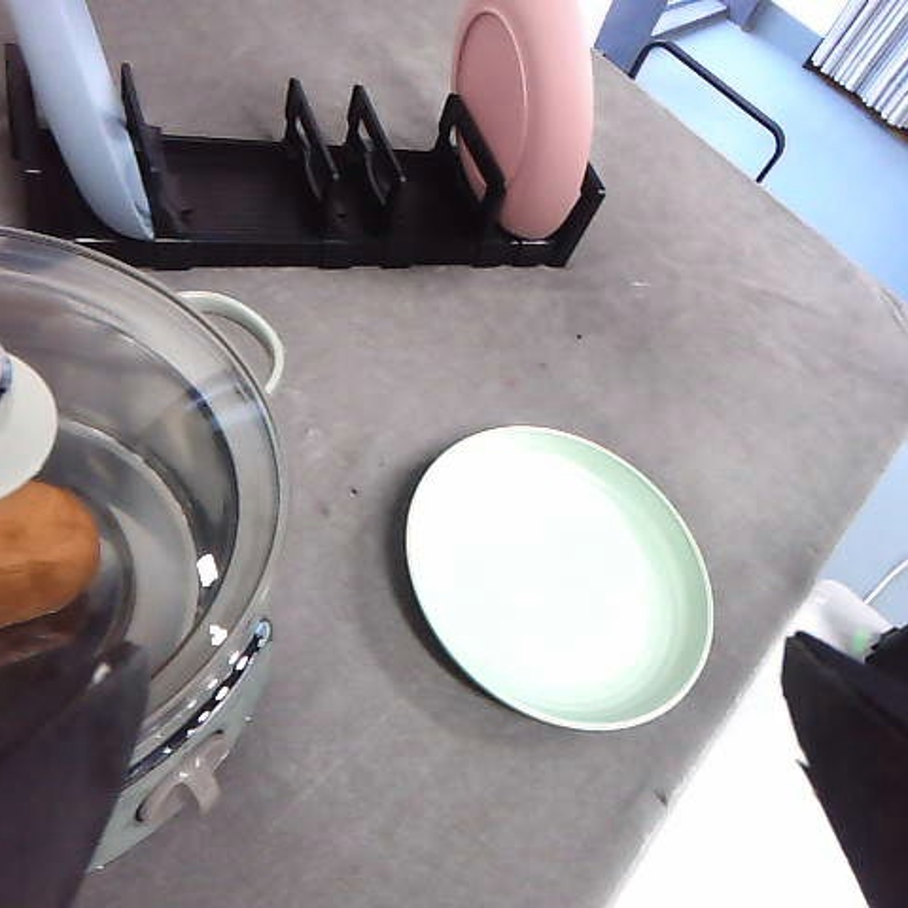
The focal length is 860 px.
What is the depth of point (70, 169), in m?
0.473
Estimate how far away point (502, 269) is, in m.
0.706
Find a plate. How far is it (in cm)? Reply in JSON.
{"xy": [560, 581], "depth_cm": 54.3}
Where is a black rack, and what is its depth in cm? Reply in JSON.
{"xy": [299, 199], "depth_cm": 65.4}
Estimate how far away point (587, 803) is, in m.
0.467
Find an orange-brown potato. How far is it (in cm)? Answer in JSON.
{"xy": [6, 562], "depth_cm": 33.6}
